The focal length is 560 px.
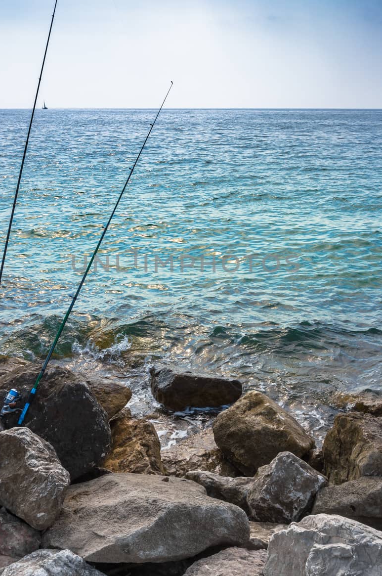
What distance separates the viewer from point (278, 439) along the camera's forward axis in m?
4.80

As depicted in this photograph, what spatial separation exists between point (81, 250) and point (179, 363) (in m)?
5.47

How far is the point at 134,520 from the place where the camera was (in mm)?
3005

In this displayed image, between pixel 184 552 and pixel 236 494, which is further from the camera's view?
pixel 236 494

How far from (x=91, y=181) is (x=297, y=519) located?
1909 cm

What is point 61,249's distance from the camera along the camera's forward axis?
11993 millimetres

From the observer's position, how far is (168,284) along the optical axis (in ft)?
32.4

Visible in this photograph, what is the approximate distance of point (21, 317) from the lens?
8.33 meters

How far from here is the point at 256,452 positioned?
482cm

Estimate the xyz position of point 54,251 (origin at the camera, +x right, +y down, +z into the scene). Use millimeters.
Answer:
(-2907, -774, 11838)

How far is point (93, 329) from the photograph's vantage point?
315 inches

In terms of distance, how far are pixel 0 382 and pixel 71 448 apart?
2.47ft

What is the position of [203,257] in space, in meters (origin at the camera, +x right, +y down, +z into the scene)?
(0.25, -0.64, 11.45)

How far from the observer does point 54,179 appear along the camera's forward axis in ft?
72.5

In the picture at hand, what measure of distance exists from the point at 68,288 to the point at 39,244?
3.27 m

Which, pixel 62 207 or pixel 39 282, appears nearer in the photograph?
pixel 39 282

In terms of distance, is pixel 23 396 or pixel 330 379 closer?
pixel 23 396

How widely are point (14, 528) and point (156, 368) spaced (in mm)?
3685

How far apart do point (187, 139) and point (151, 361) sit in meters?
38.7

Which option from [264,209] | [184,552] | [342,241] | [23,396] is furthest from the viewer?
[264,209]

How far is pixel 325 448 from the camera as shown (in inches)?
191

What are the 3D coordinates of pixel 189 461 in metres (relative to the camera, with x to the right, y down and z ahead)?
(-0.02, 1.53, 5.02)

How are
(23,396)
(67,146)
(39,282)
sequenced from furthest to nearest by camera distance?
(67,146) > (39,282) > (23,396)
